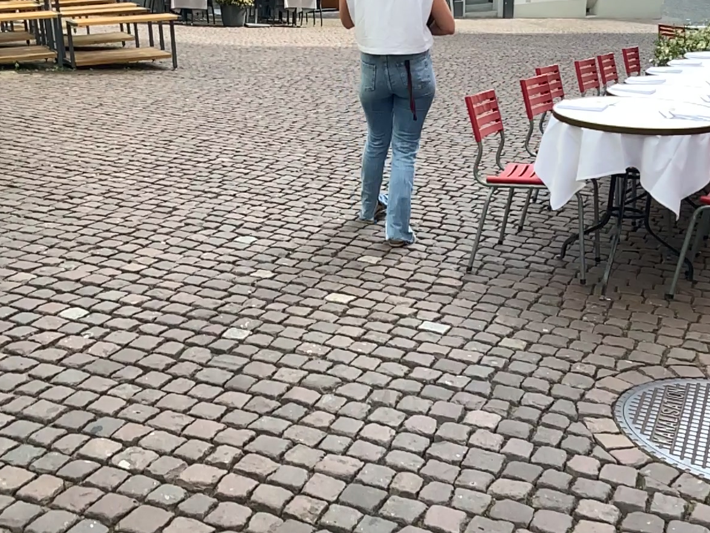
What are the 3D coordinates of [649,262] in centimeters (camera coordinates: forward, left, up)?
(454, -137, 2)

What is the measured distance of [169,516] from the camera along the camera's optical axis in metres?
2.31

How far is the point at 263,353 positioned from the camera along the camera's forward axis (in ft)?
10.7

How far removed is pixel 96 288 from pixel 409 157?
1.64 meters

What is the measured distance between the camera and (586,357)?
3.39m

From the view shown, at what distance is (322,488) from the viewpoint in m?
2.47

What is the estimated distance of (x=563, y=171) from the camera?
13.2ft

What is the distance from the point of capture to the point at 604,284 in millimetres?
4194

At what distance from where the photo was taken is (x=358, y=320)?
361cm

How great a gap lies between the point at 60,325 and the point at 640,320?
2.18m

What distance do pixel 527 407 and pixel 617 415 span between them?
10.6 inches

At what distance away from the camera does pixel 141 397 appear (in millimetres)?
2900

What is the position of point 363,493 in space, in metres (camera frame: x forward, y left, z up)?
(2.46, -0.02, -0.57)

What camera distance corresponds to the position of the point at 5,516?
7.47 ft

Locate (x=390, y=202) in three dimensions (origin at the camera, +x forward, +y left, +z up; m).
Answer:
(4.72, -0.18, 0.31)
